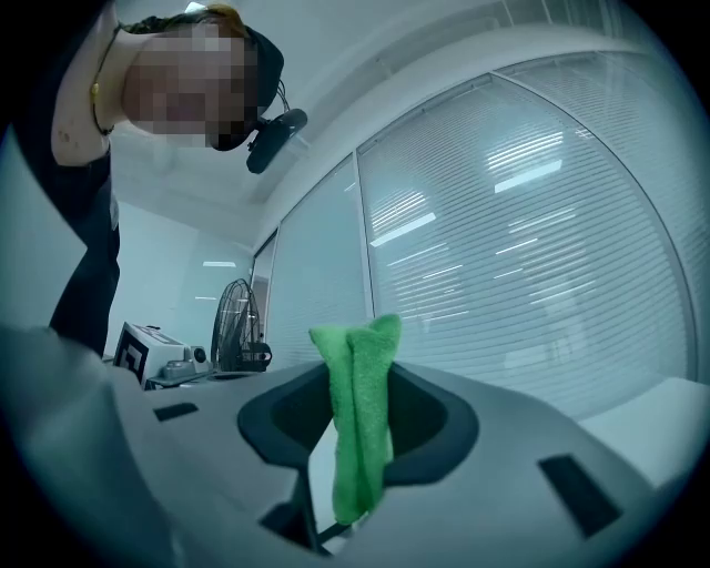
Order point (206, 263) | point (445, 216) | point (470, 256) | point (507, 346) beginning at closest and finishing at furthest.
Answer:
1. point (507, 346)
2. point (470, 256)
3. point (445, 216)
4. point (206, 263)

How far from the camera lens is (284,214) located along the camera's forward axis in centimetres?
159.8

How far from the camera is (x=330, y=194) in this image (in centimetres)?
106.5

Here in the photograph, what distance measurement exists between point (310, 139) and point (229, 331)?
2338 millimetres

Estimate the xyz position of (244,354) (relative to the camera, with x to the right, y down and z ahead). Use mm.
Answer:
(-544, 355, 655)

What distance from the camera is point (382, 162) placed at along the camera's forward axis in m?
0.81

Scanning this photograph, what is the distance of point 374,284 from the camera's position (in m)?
0.66

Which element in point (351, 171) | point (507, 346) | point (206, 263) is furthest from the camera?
point (206, 263)

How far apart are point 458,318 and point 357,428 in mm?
458

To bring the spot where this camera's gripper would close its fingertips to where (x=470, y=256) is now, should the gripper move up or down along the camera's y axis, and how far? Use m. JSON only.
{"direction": "up", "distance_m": 0.119}

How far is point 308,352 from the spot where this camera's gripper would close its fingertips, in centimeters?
85.9

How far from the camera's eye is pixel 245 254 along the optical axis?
6.843 ft

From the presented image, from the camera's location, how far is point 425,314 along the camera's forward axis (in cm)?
50.3

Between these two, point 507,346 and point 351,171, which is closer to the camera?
point 507,346

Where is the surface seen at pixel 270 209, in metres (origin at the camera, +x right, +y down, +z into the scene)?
(-1.337, -1.030, 2.195)

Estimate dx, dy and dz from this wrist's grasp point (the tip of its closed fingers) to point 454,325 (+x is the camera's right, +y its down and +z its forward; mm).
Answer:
(277, 82, 333)

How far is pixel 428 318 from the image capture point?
0.49 m

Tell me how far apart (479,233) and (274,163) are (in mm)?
2736

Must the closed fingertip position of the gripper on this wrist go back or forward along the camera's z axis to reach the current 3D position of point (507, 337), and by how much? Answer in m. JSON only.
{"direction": "forward", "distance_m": 0.231}

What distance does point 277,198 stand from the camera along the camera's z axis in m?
2.05

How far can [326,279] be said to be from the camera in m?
0.86

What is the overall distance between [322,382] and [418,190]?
2.380 feet

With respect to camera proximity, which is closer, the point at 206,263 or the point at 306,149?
the point at 206,263

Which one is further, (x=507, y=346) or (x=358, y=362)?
(x=507, y=346)

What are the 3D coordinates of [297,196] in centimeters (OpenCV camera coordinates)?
(-61.0, -79.5, 147.6)

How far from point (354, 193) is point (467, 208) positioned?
610 millimetres

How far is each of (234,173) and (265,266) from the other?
169.6 centimetres
